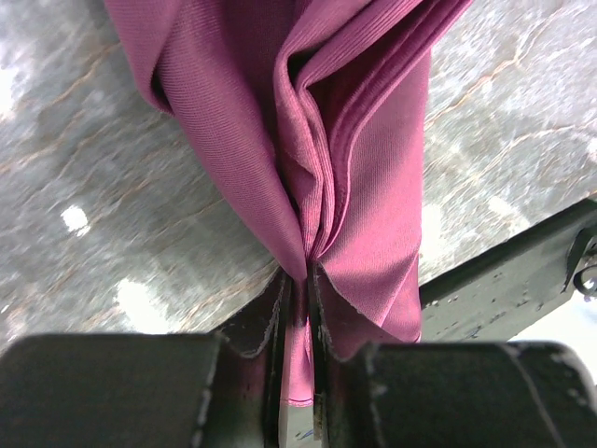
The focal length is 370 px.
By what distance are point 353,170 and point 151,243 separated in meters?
0.072

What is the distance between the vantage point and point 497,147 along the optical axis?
6.99 inches

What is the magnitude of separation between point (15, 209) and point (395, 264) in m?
0.135

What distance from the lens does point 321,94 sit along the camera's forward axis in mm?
112

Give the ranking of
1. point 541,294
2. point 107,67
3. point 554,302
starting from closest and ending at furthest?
point 107,67
point 541,294
point 554,302

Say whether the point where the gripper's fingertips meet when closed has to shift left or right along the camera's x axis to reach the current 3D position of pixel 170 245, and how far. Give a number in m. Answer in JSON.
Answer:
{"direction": "left", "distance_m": 0.043}

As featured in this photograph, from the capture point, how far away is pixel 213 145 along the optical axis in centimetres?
9.9

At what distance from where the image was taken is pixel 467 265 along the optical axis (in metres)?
0.230

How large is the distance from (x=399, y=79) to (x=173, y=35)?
0.209 feet

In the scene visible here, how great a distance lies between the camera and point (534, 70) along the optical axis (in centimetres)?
16.1

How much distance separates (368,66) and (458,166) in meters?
0.087

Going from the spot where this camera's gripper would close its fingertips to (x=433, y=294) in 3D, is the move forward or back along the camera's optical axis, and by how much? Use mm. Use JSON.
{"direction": "forward", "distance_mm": 76}

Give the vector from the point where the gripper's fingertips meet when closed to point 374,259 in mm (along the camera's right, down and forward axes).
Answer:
(31, -4, 5)

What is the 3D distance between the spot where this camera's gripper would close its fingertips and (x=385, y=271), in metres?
0.039

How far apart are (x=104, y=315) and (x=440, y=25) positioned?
0.140 metres

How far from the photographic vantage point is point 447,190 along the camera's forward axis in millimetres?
177

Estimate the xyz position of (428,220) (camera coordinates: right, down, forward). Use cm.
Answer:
(6.2, -0.2, 18.2)

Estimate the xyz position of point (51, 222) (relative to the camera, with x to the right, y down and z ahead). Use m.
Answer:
(-0.071, -0.001, 0.101)

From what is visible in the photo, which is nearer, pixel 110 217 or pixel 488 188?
pixel 110 217

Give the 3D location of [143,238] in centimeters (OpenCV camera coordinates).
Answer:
(-5.1, 0.4, 11.6)

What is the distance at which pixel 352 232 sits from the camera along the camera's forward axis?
0.460 ft

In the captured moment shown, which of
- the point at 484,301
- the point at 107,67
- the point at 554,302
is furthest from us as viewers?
the point at 554,302

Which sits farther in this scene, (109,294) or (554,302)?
(554,302)

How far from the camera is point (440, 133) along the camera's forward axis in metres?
0.155

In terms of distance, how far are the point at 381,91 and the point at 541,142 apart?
13.4 centimetres

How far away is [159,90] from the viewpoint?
0.304 ft

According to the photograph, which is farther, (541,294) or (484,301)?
(541,294)
